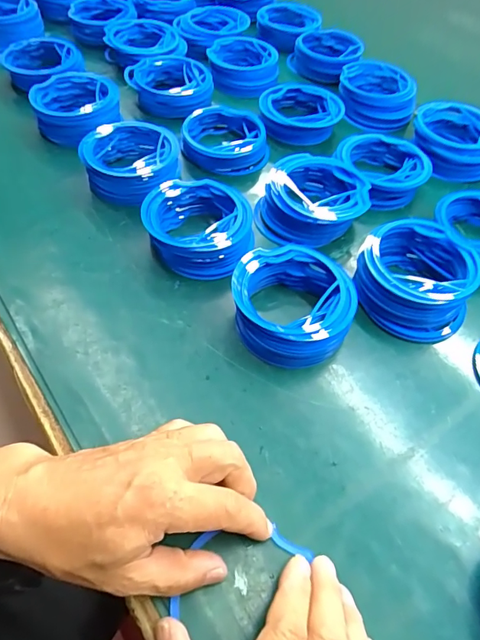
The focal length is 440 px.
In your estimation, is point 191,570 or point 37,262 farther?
point 37,262

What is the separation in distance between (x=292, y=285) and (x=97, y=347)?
0.179 meters

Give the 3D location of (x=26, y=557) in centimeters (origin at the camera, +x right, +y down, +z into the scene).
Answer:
(-11.1, 12.3, 23.0)

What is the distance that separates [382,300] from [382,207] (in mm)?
150

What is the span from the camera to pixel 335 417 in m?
0.337

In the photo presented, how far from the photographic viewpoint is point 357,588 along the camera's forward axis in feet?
0.899

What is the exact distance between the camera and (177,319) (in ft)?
1.263

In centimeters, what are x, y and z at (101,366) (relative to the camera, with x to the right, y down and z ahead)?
(-11.0, 3.7, 35.2)

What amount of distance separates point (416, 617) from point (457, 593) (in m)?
0.030

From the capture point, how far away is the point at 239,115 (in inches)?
21.20

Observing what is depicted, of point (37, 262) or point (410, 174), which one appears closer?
point (37, 262)

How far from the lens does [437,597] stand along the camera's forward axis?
0.272m

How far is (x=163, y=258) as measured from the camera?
1.351 feet

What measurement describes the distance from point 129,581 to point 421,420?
0.765 ft

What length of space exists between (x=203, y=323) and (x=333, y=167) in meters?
0.229

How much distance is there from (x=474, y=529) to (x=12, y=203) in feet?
1.653

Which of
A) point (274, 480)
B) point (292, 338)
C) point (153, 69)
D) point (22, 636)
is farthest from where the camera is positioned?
point (153, 69)

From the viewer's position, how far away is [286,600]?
9.30 inches

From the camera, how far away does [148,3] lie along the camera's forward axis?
0.690m

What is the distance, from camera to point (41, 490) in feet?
0.785

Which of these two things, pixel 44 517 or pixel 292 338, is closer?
pixel 44 517

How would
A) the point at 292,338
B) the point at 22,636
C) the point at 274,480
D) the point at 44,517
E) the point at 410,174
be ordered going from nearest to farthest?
the point at 44,517, the point at 274,480, the point at 292,338, the point at 22,636, the point at 410,174

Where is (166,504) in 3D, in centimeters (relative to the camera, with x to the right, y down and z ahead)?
(-3.9, 9.9, 23.6)
